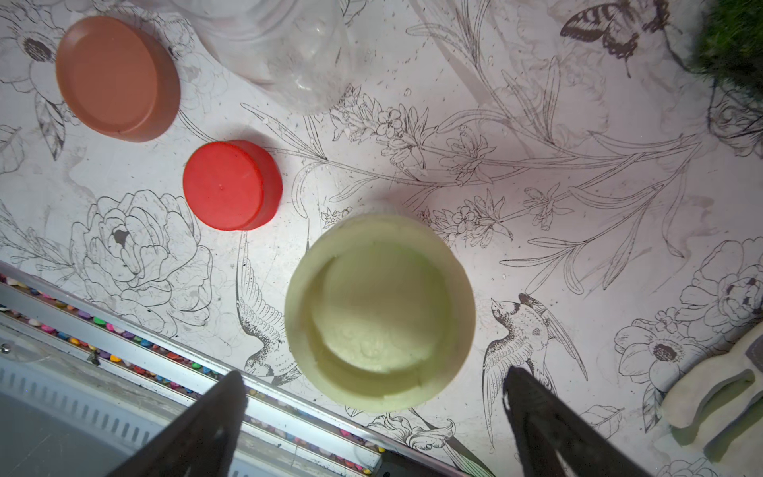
(1) How much should the hand move in the plane normal to the approach direction to point right at the beige glove? Reply in plain English.
Solution: For a straight-on approach to the beige glove, shift the end effector 0.30 metres right and 0.17 metres down.
(2) Say how far the tool tip is from the emptied jar. Reply in plain English.
Solution: The Euclidean distance from the gripper fingertips to the emptied jar is 0.14 metres.
(3) lateral delta fingertips to the red lid at 231,177
Reply in plain English.
Solution: In the left-right direction, the red lid at 231,177 is displaced from the claw by 0.11 metres left.
(4) How should I move — left/right, up/down — so the gripper aims at the brown lid at 115,68? Reply in plain English.
Solution: For the TCP to aim directly at the brown lid at 115,68, the required in-plane correction is 0.20 metres left and 0.10 metres up.
(5) Homework: given the wrist camera view, must the robot's hand move up or down to point directly at the red lid at 231,177? Reply in plain English.
Solution: In the gripper's camera frame, the direction toward the red lid at 231,177 is up.
(6) Would the hand remain short of the red lid at 231,177 following a 0.34 metres forward move along its axis? Yes or no?
Solution: No.
(7) What forward advance puts the fingertips level with the brown lid at 115,68? Reply in plain English.
Solution: In the gripper's forward direction, the gap from the tips to the brown lid at 115,68 measures 0.17 metres.
